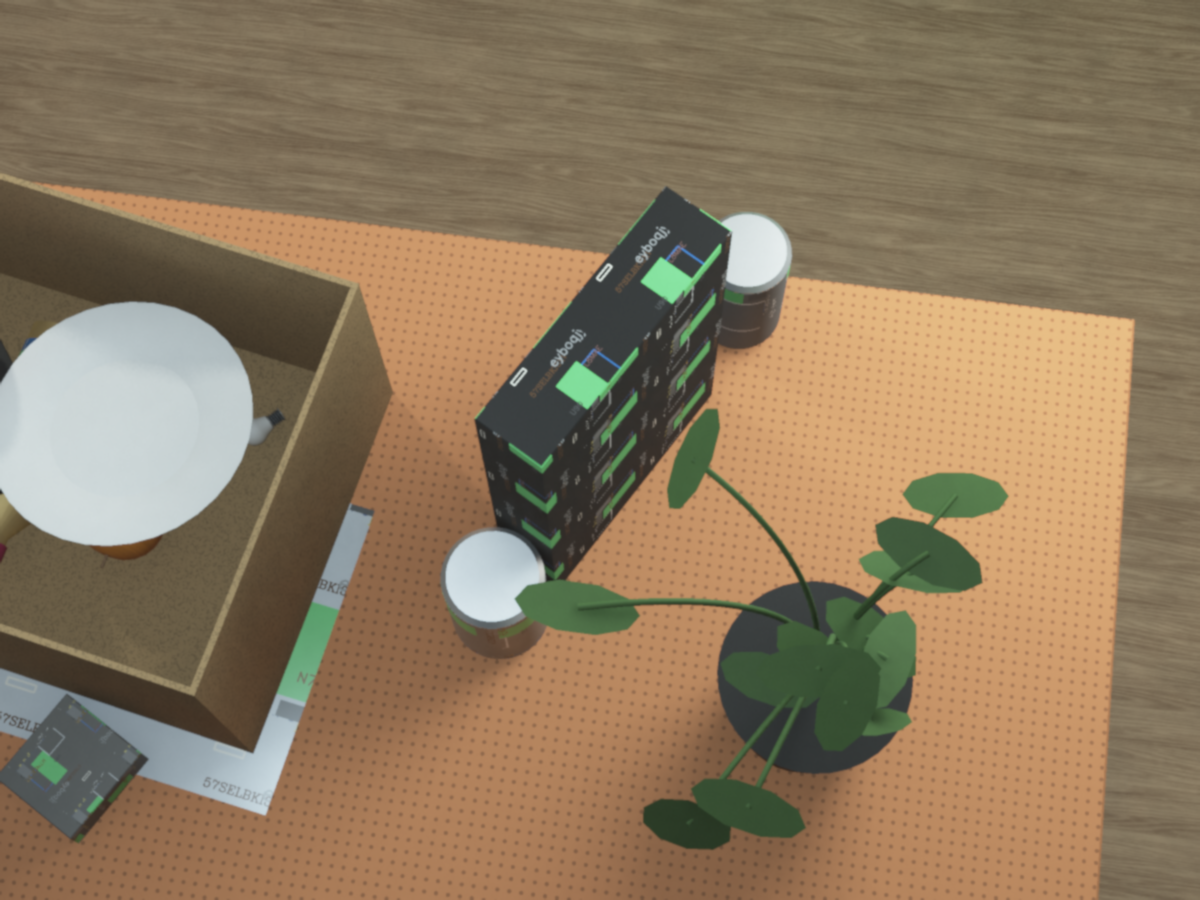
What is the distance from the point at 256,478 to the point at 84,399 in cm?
17.6

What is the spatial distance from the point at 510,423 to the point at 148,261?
0.370 meters

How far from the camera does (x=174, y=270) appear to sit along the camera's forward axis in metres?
1.474

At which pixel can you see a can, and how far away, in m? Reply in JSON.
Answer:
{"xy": [491, 591], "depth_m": 1.429}

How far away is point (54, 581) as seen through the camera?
154.5cm

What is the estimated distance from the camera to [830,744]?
1149mm

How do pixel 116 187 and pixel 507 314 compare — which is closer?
pixel 507 314

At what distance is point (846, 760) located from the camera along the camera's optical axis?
54.27 inches

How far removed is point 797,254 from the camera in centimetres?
253.4

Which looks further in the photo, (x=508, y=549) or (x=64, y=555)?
(x=64, y=555)

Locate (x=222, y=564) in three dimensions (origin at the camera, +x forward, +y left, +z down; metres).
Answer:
(1.548, 0.288, 0.087)

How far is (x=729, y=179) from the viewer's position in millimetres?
2567

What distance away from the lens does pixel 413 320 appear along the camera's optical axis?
1.612m

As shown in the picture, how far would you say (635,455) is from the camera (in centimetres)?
147.6

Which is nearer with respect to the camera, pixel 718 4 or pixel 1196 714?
pixel 1196 714

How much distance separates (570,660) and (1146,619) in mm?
1088

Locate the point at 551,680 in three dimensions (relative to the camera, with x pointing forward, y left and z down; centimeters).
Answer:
(152.1, 3.6, 17.3)

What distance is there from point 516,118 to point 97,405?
125.3 centimetres
